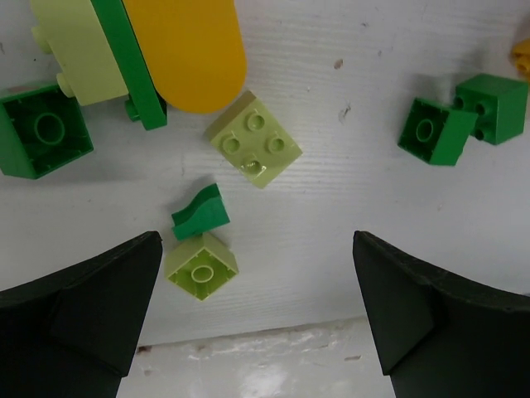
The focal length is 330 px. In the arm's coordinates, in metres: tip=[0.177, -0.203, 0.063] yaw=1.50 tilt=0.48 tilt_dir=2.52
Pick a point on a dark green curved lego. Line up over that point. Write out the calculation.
Dark green curved lego: pixel (204, 215)
Going straight down, the gripper lands at: (233, 190)
Error right in the picture ≈ -0.020 m
Error up in the picture ≈ -0.006 m
Picture right, in the arm's axes = (cos(yaw), sin(yaw)) = (cos(1.50), sin(1.50)) = (0.071, 0.997)
Picture up, in the arm's axes = (-sin(yaw), cos(yaw)) = (-0.997, 0.071)
Move = error right × picture right + error up × picture up = -0.020 × (0.071, 0.997) + (-0.006) × (-0.997, 0.071) = (0.005, -0.020) m
New position = tip + move = (0.177, -0.203) + (0.005, -0.020) = (0.182, -0.223) m
Distance to move = √(0.005² + (-0.020)²) = 0.021 m
Already lined up (within 0.02 m)? 0.021 ≥ 0.02, so no
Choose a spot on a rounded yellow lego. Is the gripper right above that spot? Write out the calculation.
Rounded yellow lego: pixel (190, 41)
Going straight down, the gripper lands at: (233, 190)
Error right in the picture ≈ -0.019 m
Error up in the picture ≈ 0.081 m
Picture right, in the arm's axes = (cos(yaw), sin(yaw)) = (cos(1.50), sin(1.50)) = (0.071, 0.997)
Picture up, in the arm's axes = (-sin(yaw), cos(yaw)) = (-0.997, 0.071)
Move = error right × picture right + error up × picture up = -0.019 × (0.071, 0.997) + 0.081 × (-0.997, 0.071) = (-0.082, -0.013) m
New position = tip + move = (0.177, -0.203) + (-0.082, -0.013) = (0.095, -0.216) m
Distance to move = √((-0.082)² + (-0.013)²) = 0.083 m
Lined up (within 0.02 m)? 0.083 ≥ 0.02, so no
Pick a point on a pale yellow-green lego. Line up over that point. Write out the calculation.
Pale yellow-green lego: pixel (69, 33)
Going straight down, the gripper lands at: (233, 190)
Error right in the picture ≈ -0.060 m
Error up in the picture ≈ 0.084 m
Picture right, in the arm's axes = (cos(yaw), sin(yaw)) = (cos(1.50), sin(1.50)) = (0.071, 0.997)
Picture up, in the arm's axes = (-sin(yaw), cos(yaw)) = (-0.997, 0.071)
Move = error right × picture right + error up × picture up = -0.060 × (0.071, 0.997) + 0.084 × (-0.997, 0.071) = (-0.088, -0.054) m
New position = tip + move = (0.177, -0.203) + (-0.088, -0.054) = (0.089, -0.257) m
Distance to move = √((-0.088)² + (-0.054)²) = 0.103 m
Already lined up (within 0.02 m)? 0.103 ≥ 0.02, so no
